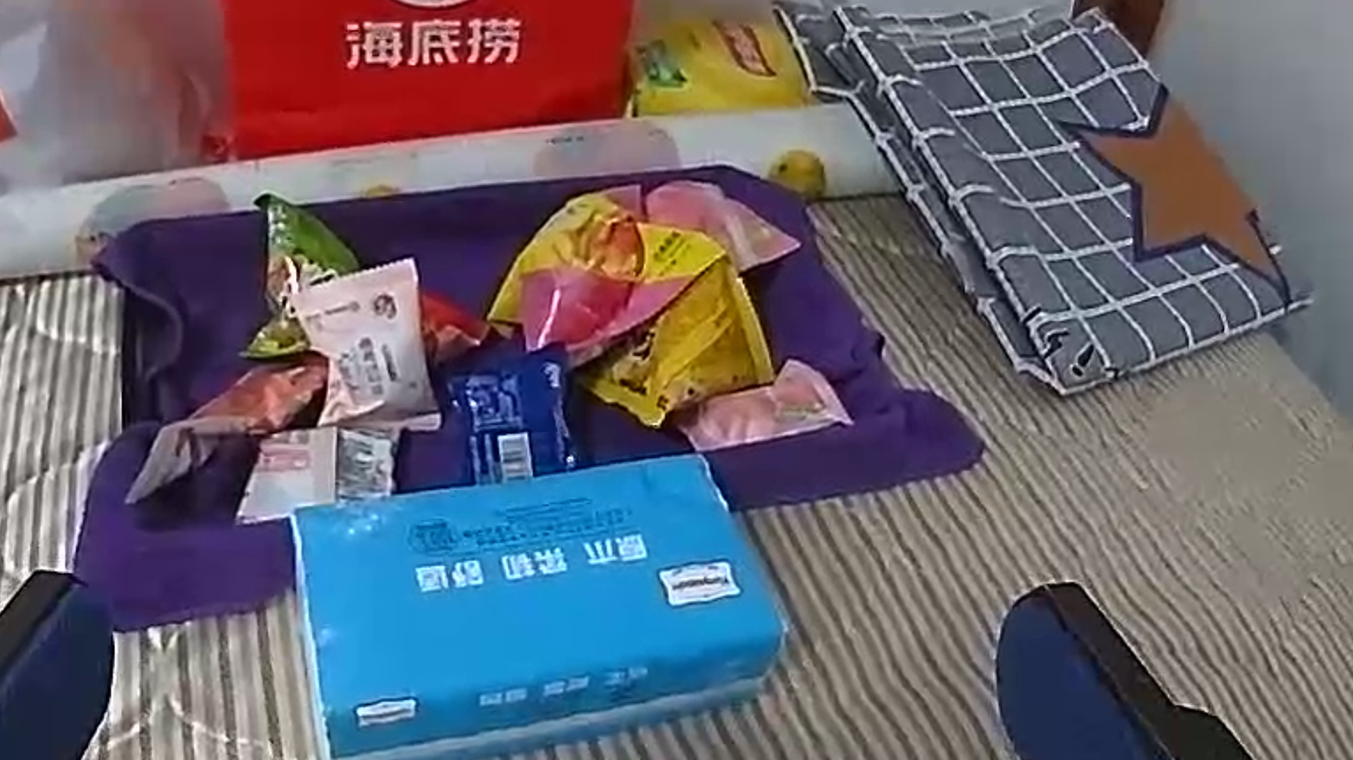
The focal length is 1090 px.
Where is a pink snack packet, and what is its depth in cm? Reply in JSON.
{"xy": [794, 404], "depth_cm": 45.5}
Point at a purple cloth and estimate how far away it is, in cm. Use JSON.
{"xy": [166, 556], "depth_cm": 37.2}
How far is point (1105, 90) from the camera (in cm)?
68.9
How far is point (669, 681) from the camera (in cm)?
34.5
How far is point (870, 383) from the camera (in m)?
0.480
